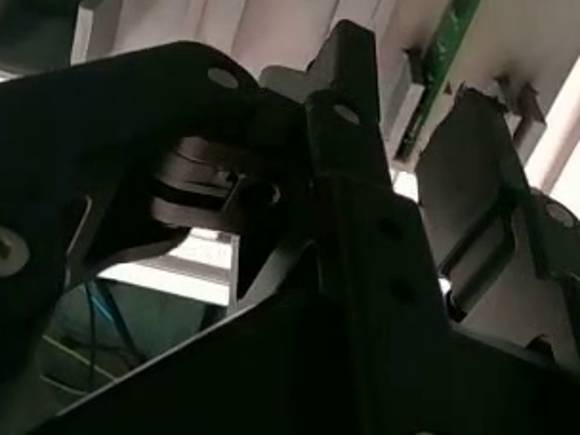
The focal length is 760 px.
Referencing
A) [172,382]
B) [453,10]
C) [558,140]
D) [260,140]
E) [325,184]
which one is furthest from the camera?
[558,140]

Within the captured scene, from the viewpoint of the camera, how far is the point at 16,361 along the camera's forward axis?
0.246ft

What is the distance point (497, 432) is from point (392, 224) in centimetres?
2.7

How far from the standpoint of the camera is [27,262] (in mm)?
75

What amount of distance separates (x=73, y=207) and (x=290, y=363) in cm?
2.9

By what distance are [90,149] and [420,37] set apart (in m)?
0.193

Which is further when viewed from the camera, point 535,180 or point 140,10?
point 535,180

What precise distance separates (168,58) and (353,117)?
0.030 metres

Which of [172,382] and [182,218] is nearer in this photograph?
[172,382]

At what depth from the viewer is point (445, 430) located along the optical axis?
0.070 metres

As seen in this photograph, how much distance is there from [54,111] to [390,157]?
18.5cm

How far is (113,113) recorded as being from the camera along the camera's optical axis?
97mm

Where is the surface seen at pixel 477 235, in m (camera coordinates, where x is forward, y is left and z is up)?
(0.128, -0.032, -0.003)

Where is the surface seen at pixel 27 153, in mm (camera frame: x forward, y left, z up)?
(86, 29, 7)

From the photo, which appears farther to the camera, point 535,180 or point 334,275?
point 535,180

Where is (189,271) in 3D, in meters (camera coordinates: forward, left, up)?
(0.349, 0.044, -0.024)

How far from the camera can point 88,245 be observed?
0.095 metres

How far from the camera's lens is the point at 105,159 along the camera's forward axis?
9.1 centimetres

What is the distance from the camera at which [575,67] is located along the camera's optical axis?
0.892 ft

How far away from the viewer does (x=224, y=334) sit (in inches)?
3.14

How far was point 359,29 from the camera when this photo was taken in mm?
151

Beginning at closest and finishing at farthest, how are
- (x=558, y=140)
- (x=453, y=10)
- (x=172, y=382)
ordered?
(x=172, y=382) → (x=453, y=10) → (x=558, y=140)

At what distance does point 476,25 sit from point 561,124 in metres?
0.061
